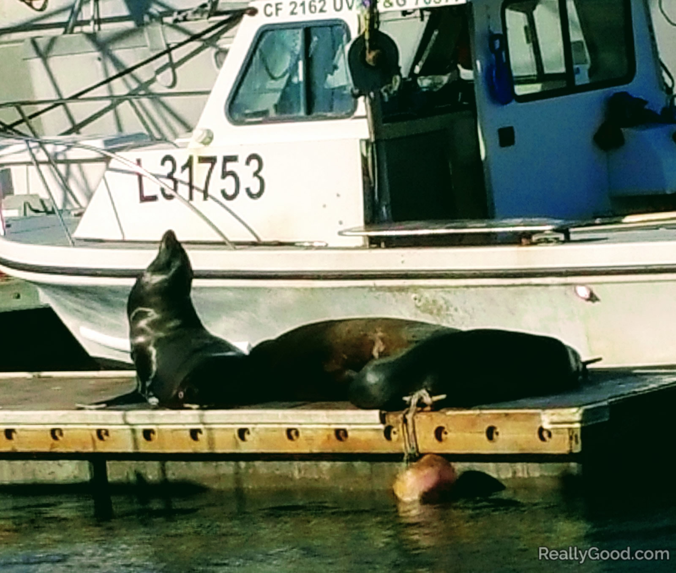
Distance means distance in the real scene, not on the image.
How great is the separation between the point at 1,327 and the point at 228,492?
7.55m

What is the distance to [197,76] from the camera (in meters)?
34.2

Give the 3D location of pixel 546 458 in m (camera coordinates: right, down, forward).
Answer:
(0.90, 0.75, 17.53)

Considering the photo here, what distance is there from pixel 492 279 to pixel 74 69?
1720 centimetres

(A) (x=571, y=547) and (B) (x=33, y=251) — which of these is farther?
(B) (x=33, y=251)

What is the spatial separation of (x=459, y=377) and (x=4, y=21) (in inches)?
808

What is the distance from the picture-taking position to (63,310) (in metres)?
22.0

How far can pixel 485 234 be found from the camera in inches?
761

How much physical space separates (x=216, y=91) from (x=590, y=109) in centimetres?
197

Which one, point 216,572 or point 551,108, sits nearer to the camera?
point 216,572

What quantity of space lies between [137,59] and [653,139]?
14.5 meters

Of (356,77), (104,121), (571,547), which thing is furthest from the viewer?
(104,121)

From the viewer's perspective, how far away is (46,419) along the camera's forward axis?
750 inches

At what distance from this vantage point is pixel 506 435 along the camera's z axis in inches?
674

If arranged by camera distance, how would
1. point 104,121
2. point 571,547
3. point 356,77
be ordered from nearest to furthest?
point 571,547 < point 356,77 < point 104,121

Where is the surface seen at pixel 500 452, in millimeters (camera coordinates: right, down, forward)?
(690, 706, 17203)

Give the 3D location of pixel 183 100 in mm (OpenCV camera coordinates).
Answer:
(-1309, -1572, 34219)

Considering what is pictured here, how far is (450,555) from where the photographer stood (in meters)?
16.3

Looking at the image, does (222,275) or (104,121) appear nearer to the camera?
(222,275)

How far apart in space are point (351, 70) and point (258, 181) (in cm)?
117

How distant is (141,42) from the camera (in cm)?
3481

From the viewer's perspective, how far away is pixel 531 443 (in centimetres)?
1708

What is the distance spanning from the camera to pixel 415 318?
1927cm
